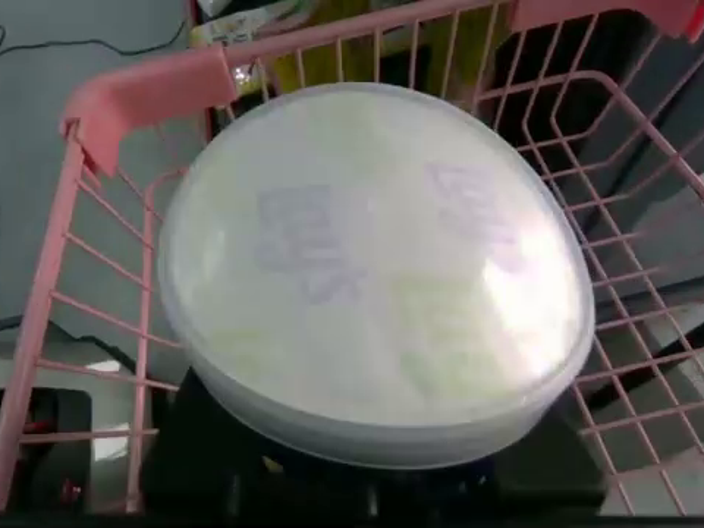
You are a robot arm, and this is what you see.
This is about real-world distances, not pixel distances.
Measure the straight-line distance from point [97, 483] to point [141, 34]. Answer: 121.4 cm.
What's the range from the camera to point [63, 408]? Answer: 63.3 cm.
In this photo, does point [97, 483] lie less than 40 cm from the point the shot was taken from? Answer: No.
